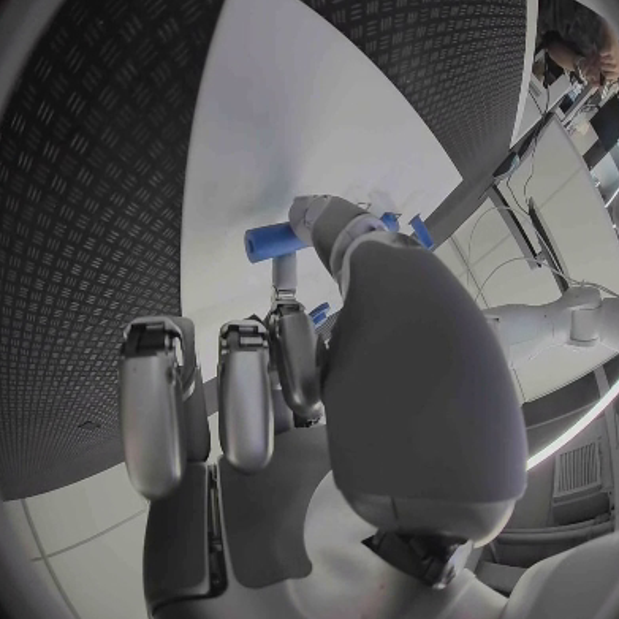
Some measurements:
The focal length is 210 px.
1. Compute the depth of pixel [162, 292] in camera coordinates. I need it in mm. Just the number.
125
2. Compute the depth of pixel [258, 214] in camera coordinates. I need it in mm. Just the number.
118
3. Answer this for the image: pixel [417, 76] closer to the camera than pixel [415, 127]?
yep
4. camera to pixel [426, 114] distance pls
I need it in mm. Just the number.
119
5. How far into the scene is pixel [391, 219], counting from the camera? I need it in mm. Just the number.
179
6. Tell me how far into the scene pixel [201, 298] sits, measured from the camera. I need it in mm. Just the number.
148
